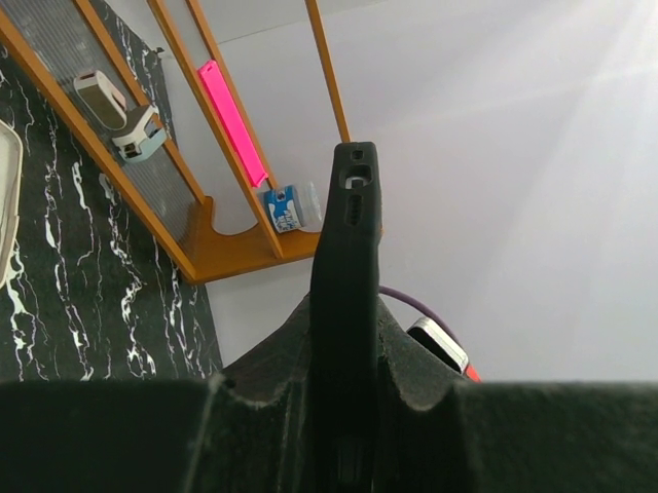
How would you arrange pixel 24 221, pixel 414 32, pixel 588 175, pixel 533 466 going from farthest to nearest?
pixel 414 32 → pixel 588 175 → pixel 24 221 → pixel 533 466

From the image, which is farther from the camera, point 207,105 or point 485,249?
point 485,249

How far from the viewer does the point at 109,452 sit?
0.03 meters

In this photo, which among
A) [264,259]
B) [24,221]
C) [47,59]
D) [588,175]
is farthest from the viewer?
[588,175]

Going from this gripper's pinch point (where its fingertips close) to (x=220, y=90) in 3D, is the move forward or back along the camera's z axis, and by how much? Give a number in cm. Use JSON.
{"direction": "forward", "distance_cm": 33.8}

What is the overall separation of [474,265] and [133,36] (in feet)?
2.18

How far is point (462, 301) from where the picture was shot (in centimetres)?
74.3

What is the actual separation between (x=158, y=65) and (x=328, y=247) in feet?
2.67

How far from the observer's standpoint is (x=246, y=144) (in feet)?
1.77

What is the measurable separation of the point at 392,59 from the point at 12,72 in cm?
57.5

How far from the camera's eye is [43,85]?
43.4 cm

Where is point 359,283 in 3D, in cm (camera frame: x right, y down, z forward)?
(0.7, 0.8, 9.4)

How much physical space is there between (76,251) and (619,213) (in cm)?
78.1

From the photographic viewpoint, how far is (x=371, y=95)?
794 millimetres

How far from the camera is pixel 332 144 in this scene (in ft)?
2.63

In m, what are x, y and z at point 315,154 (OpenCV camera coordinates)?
(-0.024, -0.165, 0.804)

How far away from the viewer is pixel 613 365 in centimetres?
69.9

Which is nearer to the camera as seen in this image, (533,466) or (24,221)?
(533,466)

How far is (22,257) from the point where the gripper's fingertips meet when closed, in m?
0.35

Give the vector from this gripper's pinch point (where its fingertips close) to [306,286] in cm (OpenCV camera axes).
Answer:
(-4.3, 5.0, 63.4)

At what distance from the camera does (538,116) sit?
0.75 metres

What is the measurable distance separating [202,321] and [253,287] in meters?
0.12

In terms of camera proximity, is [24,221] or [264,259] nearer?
[24,221]

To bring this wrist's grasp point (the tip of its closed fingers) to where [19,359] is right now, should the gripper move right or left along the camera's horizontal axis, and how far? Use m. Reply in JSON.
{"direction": "left", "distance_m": 0.247}

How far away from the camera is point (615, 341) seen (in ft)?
2.30

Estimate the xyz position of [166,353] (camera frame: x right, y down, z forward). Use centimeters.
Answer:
(-20.7, 13.7, 57.6)

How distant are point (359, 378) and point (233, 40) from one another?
877 mm
